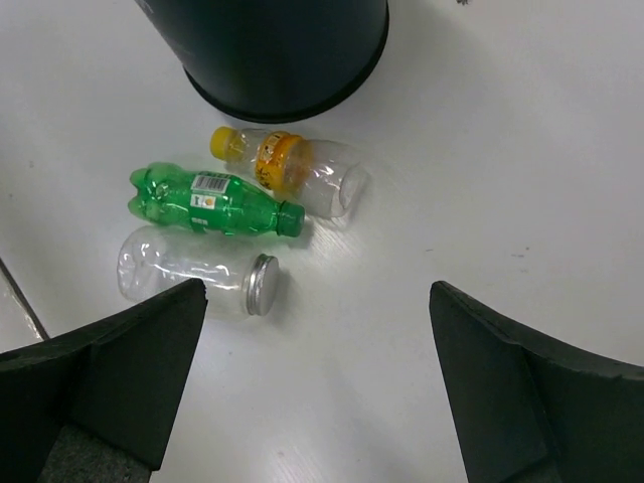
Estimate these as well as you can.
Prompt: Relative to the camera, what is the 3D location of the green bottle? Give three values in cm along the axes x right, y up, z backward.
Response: (-10.8, 3.2, -33.7)

